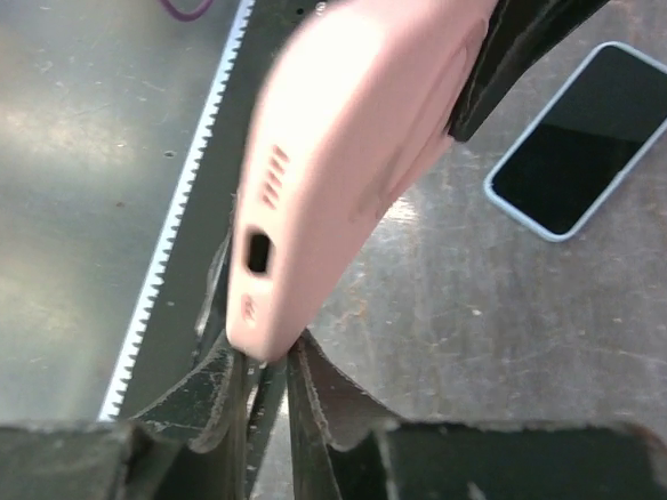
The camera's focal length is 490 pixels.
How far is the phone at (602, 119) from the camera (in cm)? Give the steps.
Physical span ≈ 15.6 cm
Opposite edges: (517, 220), (654, 60)
Apparent span = √((654 − 517)² + (220 − 60)²) = 211 px
Distance from the camera = focal length × physical span / apparent span = 490 × 15.6 / 211 = 36.2 cm
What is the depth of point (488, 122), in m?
0.395
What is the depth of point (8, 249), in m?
0.479
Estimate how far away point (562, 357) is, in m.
0.359
